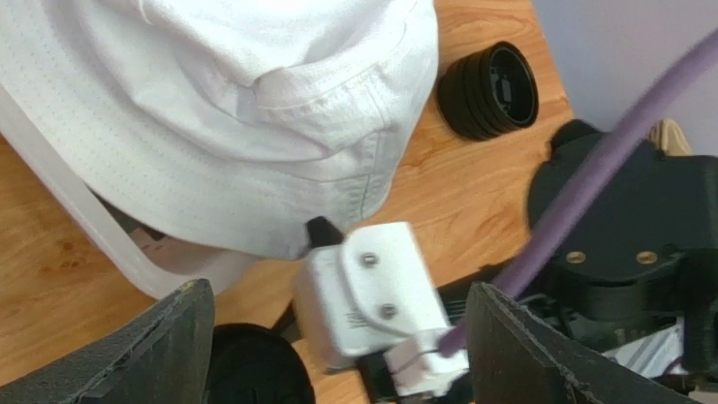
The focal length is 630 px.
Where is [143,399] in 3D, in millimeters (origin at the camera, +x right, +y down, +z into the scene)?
(-33, 30, 95)

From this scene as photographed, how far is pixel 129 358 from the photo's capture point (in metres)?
0.092

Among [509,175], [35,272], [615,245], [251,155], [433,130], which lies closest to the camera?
[615,245]

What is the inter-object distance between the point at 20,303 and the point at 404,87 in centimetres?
24.3

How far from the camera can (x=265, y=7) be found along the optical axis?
29.0 cm

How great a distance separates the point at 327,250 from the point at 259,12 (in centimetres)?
12.5

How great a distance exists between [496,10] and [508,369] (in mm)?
742

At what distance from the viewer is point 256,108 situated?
29.1 cm

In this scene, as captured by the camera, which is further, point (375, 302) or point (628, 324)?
point (628, 324)

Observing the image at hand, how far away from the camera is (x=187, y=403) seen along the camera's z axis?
0.396ft

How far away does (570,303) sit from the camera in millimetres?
234

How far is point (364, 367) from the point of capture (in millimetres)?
212

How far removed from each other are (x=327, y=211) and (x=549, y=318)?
134mm

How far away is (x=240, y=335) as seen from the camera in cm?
32.0

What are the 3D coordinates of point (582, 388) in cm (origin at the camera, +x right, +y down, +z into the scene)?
(3.0, 2.5, 8.4)

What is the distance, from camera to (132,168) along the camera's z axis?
310mm

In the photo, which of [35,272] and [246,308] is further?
[246,308]

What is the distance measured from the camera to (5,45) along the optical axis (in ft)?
0.946

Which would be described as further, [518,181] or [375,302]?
[518,181]

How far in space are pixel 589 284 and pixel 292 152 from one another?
14.9 cm

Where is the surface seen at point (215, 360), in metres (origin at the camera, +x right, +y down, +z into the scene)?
(-0.070, 0.078, 0.304)

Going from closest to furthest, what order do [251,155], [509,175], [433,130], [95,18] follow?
[95,18], [251,155], [433,130], [509,175]

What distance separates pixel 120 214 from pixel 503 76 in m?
0.451
